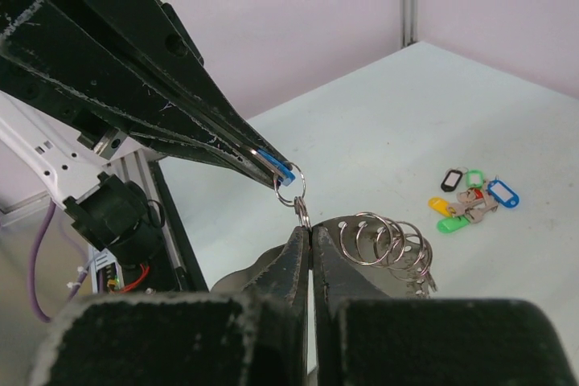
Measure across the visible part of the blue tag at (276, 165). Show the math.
True span ≈ 1.9 cm
Endpoints: (266, 152), (290, 182)
Apparent span = √((290 - 266)² + (182 - 152)²) = 38 px
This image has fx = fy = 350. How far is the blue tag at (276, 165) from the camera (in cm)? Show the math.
Depth = focal length × true span / apparent span = 350 × 1.9 / 38 = 17.5 cm
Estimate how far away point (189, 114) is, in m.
0.147
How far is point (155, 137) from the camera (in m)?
0.175
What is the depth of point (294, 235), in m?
0.129
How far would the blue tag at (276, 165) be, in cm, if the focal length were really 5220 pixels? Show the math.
Depth = focal length × true span / apparent span = 5220 × 1.9 / 38 = 261.0 cm
